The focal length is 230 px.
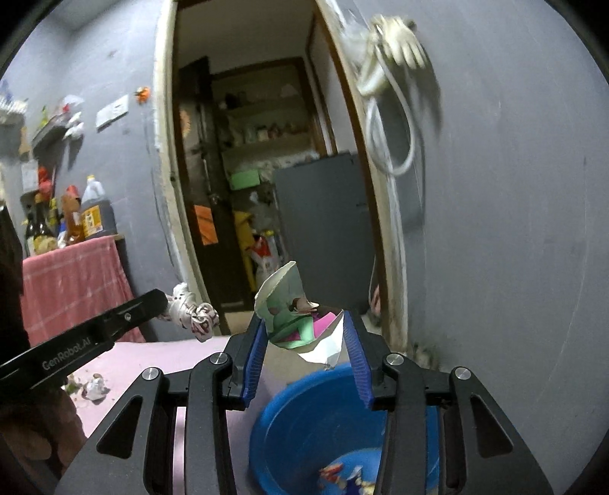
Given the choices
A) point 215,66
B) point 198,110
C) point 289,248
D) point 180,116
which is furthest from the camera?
point 215,66

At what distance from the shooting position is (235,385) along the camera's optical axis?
6.7cm

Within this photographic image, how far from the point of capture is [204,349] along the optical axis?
32.4cm

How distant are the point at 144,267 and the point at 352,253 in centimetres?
93.3

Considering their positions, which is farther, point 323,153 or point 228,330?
point 323,153

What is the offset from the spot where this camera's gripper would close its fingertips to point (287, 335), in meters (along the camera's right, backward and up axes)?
(-0.010, -0.007, -0.013)

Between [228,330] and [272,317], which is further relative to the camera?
[228,330]

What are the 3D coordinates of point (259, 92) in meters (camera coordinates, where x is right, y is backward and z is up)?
(-0.387, -1.735, 1.464)

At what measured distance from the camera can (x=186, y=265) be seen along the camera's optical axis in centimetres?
72.7

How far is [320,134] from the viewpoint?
1781 millimetres

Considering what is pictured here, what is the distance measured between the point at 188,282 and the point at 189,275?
0.090 ft

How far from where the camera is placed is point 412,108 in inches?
23.17

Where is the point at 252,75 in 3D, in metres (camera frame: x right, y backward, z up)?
(-0.469, -1.680, 1.663)

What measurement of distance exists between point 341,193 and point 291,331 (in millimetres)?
1032

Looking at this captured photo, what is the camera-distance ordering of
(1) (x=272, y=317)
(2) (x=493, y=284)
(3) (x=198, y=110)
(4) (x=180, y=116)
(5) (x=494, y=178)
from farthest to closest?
(3) (x=198, y=110), (4) (x=180, y=116), (2) (x=493, y=284), (5) (x=494, y=178), (1) (x=272, y=317)

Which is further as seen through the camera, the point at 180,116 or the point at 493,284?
the point at 180,116

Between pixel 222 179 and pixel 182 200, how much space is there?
0.83m

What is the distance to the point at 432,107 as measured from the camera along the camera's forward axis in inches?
19.44

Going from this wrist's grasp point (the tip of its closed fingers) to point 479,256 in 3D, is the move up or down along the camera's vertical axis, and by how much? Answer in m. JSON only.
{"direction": "up", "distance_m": 0.031}

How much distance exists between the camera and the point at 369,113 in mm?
550

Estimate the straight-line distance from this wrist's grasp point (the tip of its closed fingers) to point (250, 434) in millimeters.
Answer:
230

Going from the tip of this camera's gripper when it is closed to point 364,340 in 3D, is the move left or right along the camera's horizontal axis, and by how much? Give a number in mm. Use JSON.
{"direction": "right", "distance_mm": 24}

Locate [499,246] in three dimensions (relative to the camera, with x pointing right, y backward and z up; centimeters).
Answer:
(46.0, -40.2, 1.7)

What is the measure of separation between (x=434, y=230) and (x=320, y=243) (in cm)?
55.9

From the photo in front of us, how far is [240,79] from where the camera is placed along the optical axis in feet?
5.52

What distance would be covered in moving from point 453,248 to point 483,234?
145 millimetres

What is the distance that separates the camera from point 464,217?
1.699 ft
